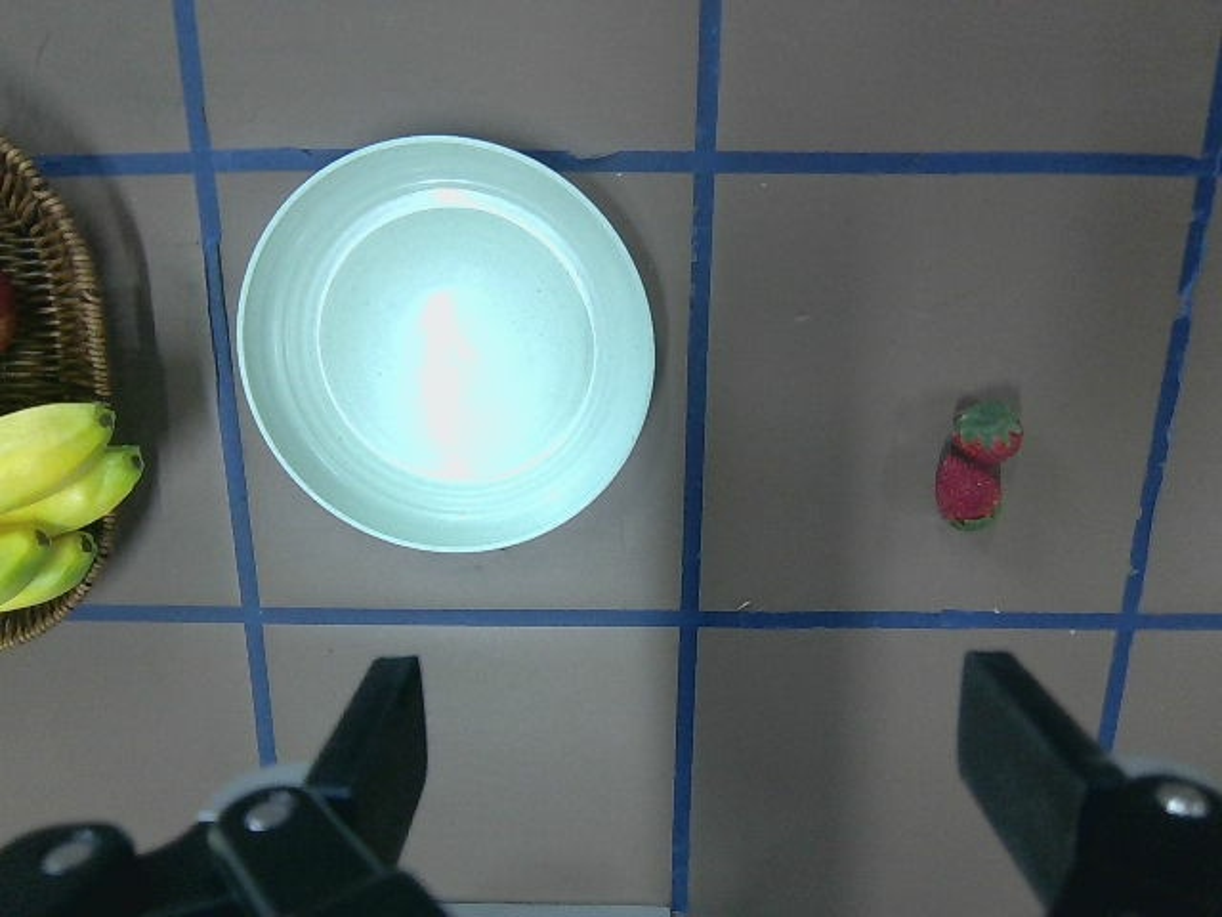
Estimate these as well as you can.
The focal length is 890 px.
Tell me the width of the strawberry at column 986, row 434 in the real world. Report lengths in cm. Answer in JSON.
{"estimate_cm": 3.2}

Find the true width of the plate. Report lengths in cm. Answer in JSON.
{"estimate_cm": 19.7}

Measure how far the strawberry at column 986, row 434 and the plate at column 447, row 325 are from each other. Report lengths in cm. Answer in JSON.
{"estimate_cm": 26.7}

